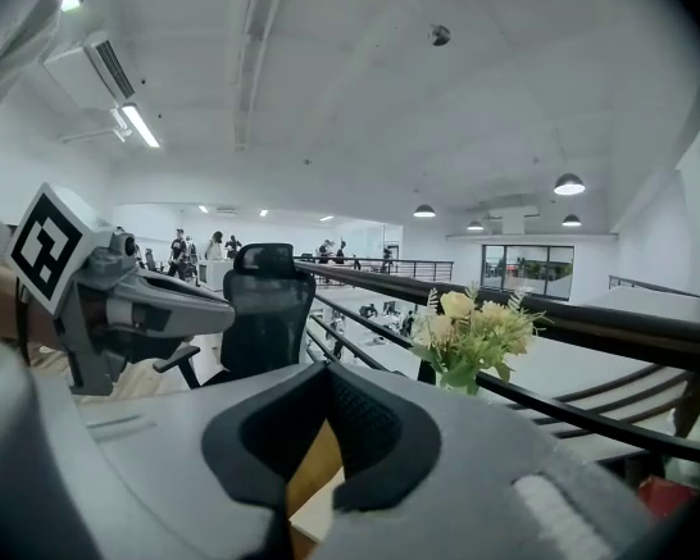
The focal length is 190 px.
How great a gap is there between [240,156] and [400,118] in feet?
9.820

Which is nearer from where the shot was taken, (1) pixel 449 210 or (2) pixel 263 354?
(2) pixel 263 354

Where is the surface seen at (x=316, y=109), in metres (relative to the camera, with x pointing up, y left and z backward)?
(2.639, 0.462, -2.357)

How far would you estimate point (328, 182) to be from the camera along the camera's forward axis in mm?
3849

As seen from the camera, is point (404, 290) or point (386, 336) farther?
point (386, 336)

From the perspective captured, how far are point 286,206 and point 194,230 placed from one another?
231.0 centimetres

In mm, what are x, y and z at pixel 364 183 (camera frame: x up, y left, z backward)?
(2192, -370, -4157)

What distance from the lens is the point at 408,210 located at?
16.022 feet

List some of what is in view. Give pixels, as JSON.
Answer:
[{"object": "case", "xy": [317, 504]}]

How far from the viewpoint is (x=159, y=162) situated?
7.531 feet

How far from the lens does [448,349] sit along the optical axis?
228mm

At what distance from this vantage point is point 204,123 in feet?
6.921

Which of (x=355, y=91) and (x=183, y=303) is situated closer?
(x=183, y=303)

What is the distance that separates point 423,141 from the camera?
3031 millimetres

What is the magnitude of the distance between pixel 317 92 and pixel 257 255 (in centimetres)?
277.2

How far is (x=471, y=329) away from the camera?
0.704 ft

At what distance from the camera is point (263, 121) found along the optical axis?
8.067 ft

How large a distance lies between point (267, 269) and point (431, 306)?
0.843 meters
